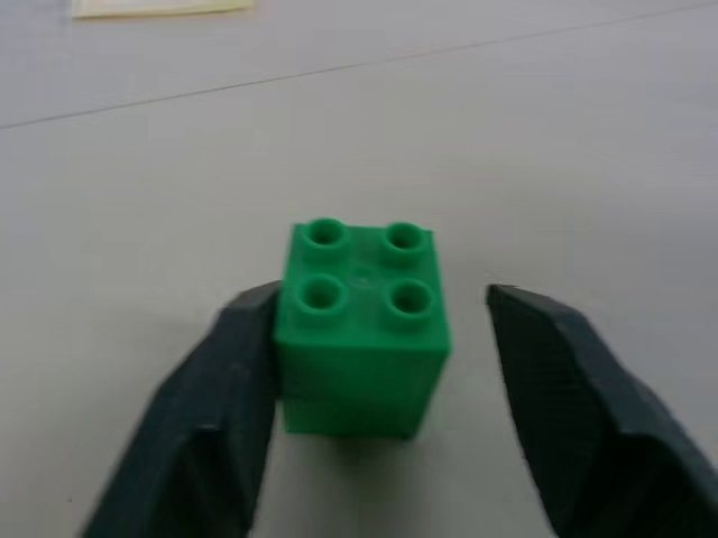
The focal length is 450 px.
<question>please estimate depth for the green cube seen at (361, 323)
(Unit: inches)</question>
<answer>I'd estimate 3.1 in.</answer>
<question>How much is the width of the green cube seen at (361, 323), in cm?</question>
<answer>3.2 cm wide.</answer>
